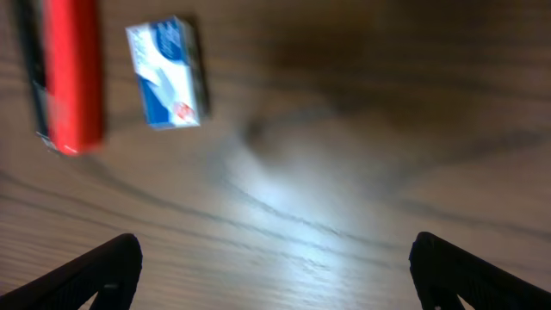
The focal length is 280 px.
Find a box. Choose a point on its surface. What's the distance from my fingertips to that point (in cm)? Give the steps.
Where the fingertips would meet: at (272, 256), depth ≈ 9.5 cm
Box: at (161, 40), depth ≈ 13.9 cm
Ahead = object depth - fingertip depth = 13.9 - 9.5 = 4.4 cm
Right of the fingertips ≈ -5.6 cm
Down from the fingertips ≈ -9.2 cm
Straight-line distance = sqrt(ahead^2 + right^2 + down^2) = sqrt(4.4^2 + (-5.6)^2 + (-9.2)^2) = 11.6 cm
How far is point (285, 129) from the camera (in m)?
0.152
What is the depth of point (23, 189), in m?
0.199
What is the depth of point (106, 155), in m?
0.178
